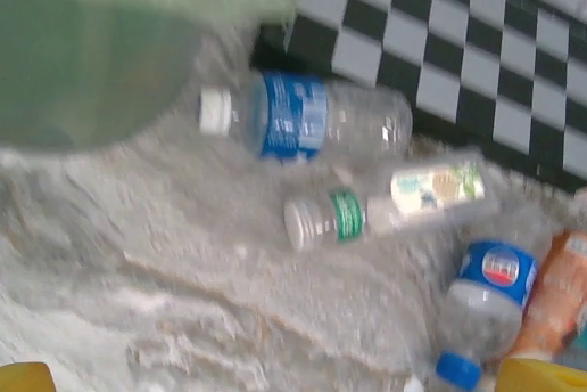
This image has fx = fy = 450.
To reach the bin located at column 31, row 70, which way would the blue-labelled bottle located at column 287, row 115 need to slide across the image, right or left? left
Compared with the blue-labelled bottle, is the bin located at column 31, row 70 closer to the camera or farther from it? closer
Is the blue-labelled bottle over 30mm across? Yes.
